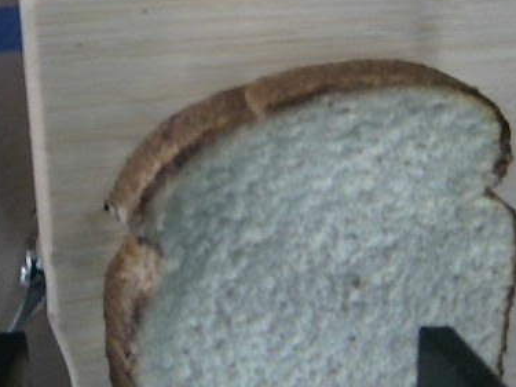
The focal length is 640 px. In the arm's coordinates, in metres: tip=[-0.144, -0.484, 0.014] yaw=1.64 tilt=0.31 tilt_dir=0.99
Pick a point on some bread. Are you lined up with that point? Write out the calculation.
Bread: at (313, 215)
Spot straight below the gripper: (219, 346)
Error right in the image ≈ 0.018 m
Error up in the image ≈ 0.039 m
Image right, in the arm's axes = (cos(yaw), sin(yaw)) = (cos(1.64), sin(1.64)) = (-0.069, 0.998)
Image up, in the arm's axes = (-sin(yaw), cos(yaw)) = (-0.998, -0.069)
Move = error right · image right + error up · image up = 0.018 · (-0.069, 0.998) + 0.039 · (-0.998, -0.069) = (-0.040, 0.015) m
New position = tip + move = (-0.144, -0.484) + (-0.040, 0.015) = (-0.184, -0.469) m
Distance to move = √((-0.040)² + 0.015²) = 0.043 m
Lined up (within 0.02 m)? 0.043 ≥ 0.02, so no
